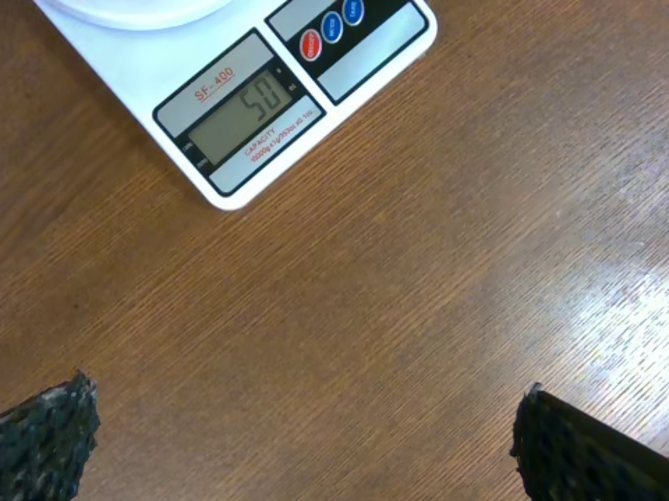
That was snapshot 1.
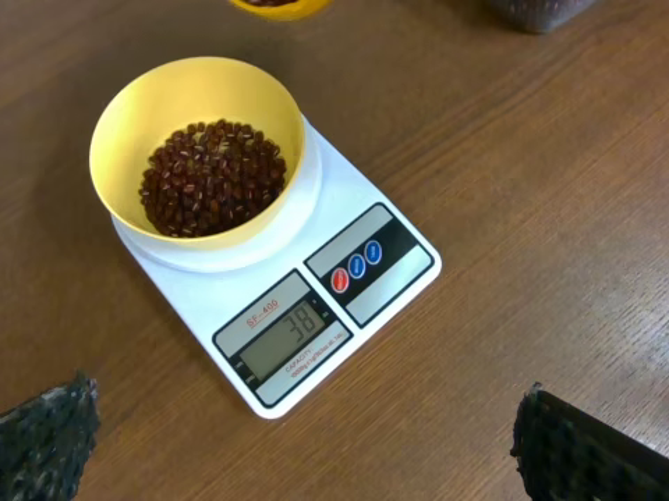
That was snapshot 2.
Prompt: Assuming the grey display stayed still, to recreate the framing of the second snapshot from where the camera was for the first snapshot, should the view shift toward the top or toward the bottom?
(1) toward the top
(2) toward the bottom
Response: 1

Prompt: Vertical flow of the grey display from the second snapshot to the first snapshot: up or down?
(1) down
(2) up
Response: 2

